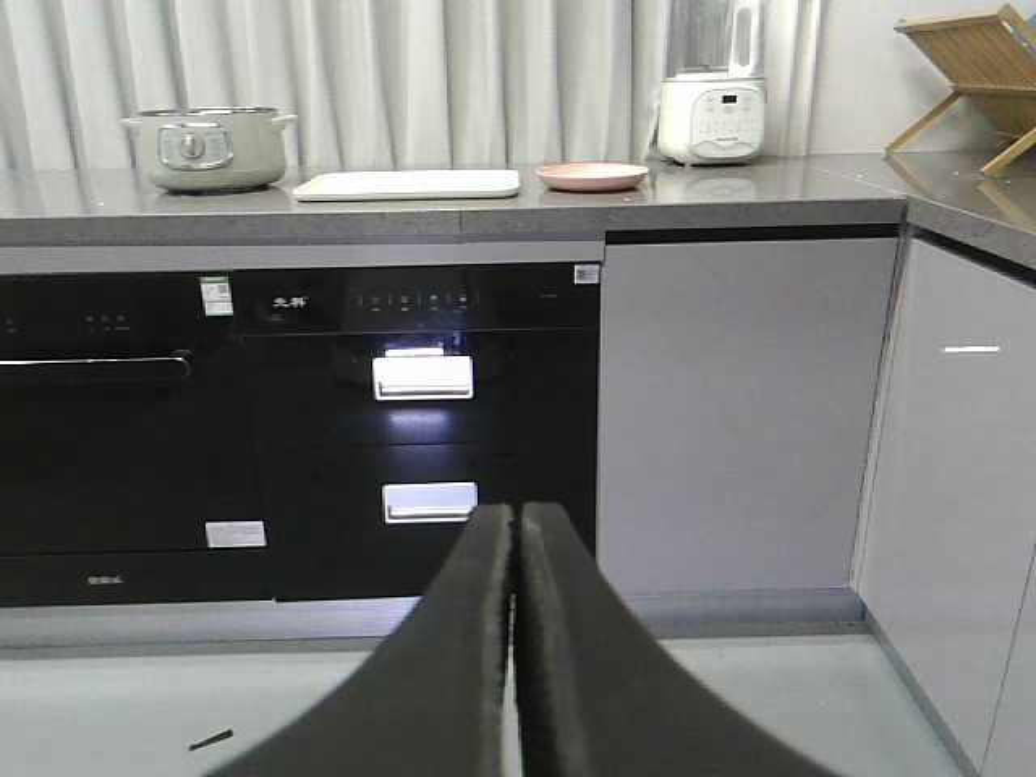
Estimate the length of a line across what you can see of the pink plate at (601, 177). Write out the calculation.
Real size ~ 17.5 cm
Edges: (539, 177), (643, 177)
Apparent size = 643 - 539 = 104 px
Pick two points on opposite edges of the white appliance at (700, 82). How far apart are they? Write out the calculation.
Real size ~ 19.5 cm
Edges: (664, 82), (764, 82)
Apparent size = 764 - 664 = 100 px
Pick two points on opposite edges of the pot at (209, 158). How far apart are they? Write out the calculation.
Real size ~ 13.8 cm
Edges: (209, 107), (209, 190)
Apparent size = 190 - 107 = 83 px
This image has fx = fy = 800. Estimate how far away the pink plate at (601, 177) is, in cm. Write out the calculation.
Depth = focal length * real size / apparent size = 800 * 17.5 / 104 = 134.6 cm
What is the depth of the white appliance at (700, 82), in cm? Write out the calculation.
Depth = focal length * real size / apparent size = 800 * 19.5 / 100 = 156.0 cm
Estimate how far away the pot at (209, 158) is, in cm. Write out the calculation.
Depth = focal length * real size / apparent size = 800 * 13.8 / 83 = 133.0 cm
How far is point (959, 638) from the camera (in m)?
1.12
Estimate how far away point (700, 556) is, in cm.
146.5
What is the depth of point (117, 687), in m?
1.43
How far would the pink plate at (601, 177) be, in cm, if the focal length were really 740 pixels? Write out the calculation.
Depth = focal length * real size / apparent size = 740 * 17.5 / 104 = 124.5 cm
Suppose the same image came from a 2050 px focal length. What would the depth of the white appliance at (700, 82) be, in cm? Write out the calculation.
Depth = focal length * real size / apparent size = 2050 * 19.5 / 100 = 399.8 cm
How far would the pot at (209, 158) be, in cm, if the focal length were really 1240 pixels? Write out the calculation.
Depth = focal length * real size / apparent size = 1240 * 13.8 / 83 = 206.2 cm
